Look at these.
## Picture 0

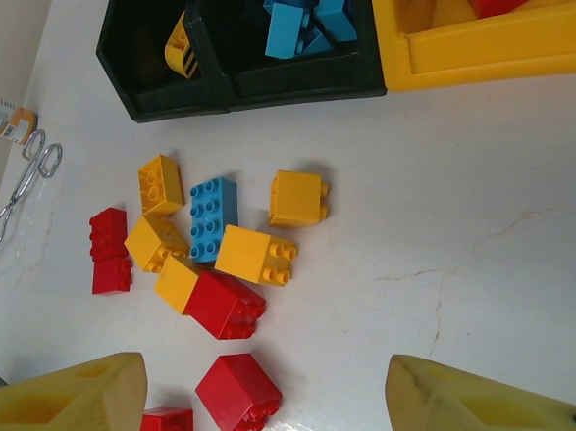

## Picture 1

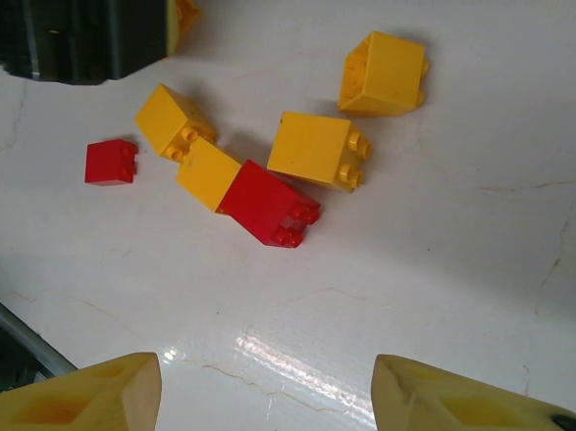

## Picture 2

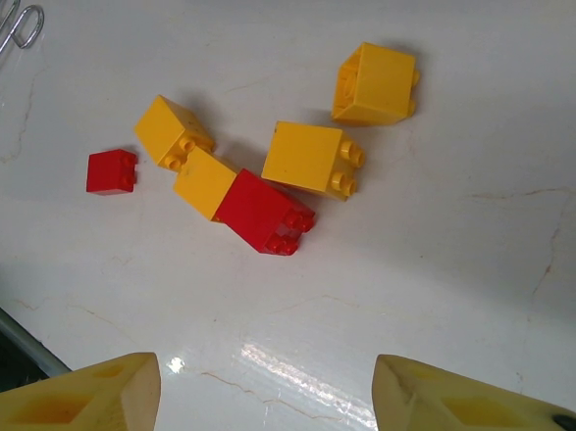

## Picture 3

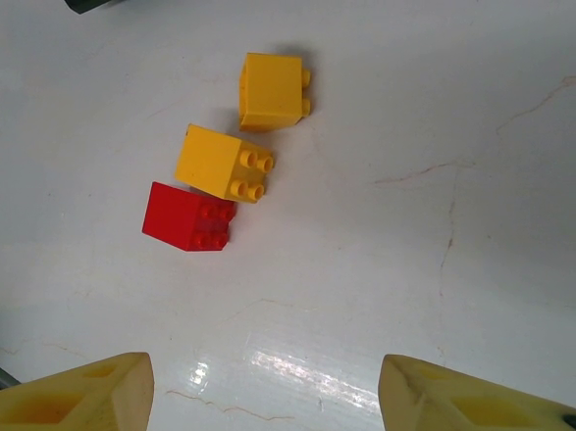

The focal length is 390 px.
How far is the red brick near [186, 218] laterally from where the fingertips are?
Left 4.3 cm
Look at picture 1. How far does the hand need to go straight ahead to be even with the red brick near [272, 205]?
11.8 cm
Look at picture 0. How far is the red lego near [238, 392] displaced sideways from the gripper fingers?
Left 1.6 cm
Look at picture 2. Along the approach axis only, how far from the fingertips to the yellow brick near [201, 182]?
14.9 cm
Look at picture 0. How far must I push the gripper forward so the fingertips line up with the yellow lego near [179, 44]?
32.3 cm
